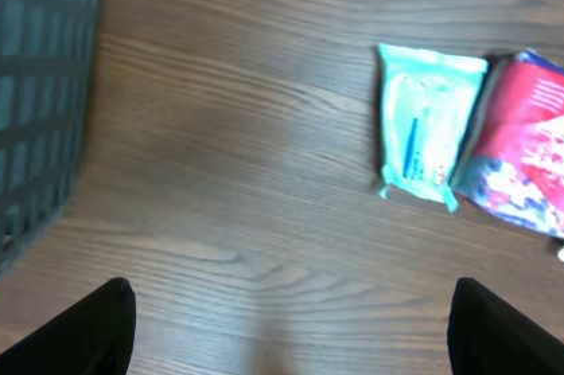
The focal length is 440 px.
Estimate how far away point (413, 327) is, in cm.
41.6
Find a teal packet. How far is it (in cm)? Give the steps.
Pixel: (434, 79)
Edges: (410, 192), (433, 52)
Apparent span = sqrt((433 - 410)^2 + (192 - 52)^2) = 142 px
True span ≈ 11.7 cm
Depth = focal length * true span / apparent span = 440 * 11.7 / 142 = 36.3 cm
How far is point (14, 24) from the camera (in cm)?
20.2
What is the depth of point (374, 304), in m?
0.411
